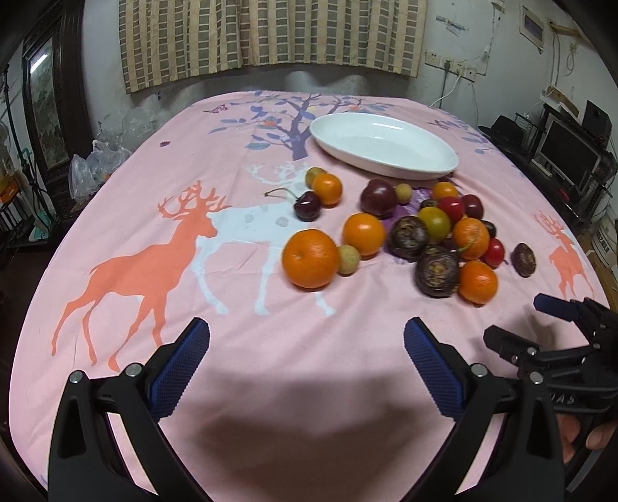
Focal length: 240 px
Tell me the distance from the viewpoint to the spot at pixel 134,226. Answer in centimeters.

23.2 cm

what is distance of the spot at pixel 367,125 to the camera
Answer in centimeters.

42.6 cm

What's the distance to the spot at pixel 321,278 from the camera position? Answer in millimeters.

177 mm

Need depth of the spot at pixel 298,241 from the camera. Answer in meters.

0.178 m

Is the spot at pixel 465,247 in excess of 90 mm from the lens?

yes

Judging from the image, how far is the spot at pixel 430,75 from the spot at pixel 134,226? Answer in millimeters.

1369 mm

